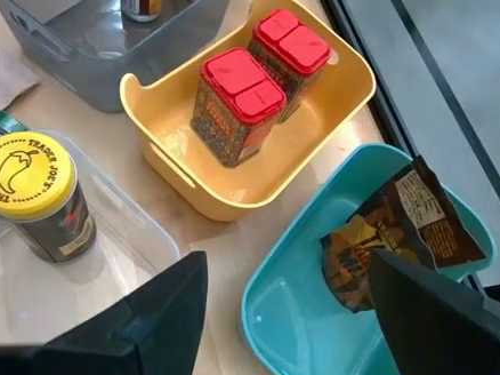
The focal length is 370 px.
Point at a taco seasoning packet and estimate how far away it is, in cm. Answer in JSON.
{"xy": [405, 222], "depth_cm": 23.4}
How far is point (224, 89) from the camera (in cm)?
28.4
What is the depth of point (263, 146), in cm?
37.0
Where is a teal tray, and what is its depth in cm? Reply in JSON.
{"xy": [319, 344], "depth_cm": 31.2}
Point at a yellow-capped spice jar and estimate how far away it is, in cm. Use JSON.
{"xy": [25, 184], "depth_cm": 19.2}
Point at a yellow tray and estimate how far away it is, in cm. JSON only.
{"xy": [299, 141], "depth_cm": 38.4}
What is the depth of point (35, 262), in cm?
28.2
